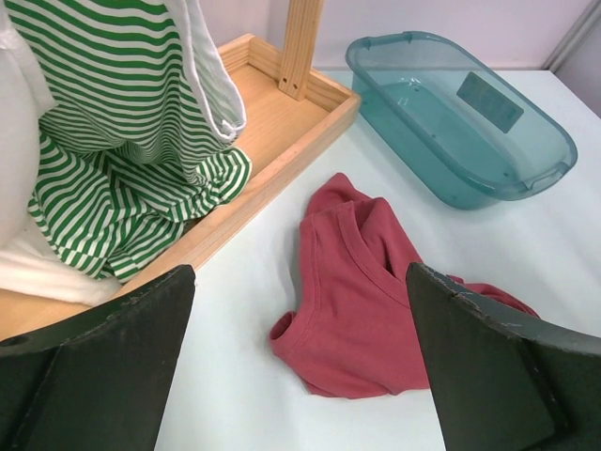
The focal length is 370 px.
[request] How far into the scene is the spot at <483, 370>, counting from the camera?
[reply] 8.7 cm
[request] I'd like the distance from the camera to the spot at <246, 430>.
[reply] 33.2 cm
[request] Could you estimate how far the spot at <550, 100> is from the camera?
[reply] 77.6 cm
[request] What's the camera depth reading for the spot at <560, 304>?
[reply] 47.3 cm
